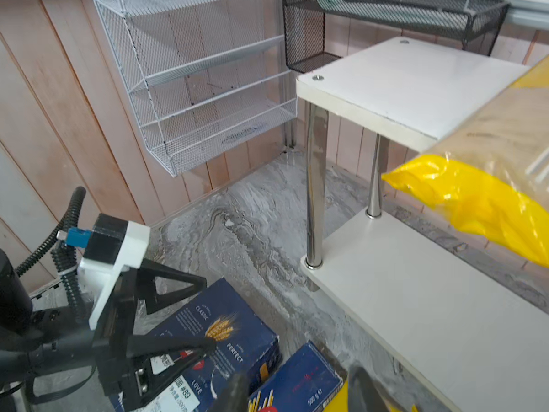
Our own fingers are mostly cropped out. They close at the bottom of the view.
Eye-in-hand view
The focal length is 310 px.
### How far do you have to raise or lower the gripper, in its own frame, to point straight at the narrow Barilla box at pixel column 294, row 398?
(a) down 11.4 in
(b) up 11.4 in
a

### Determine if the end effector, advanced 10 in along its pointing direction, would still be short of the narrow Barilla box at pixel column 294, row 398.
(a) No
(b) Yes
a

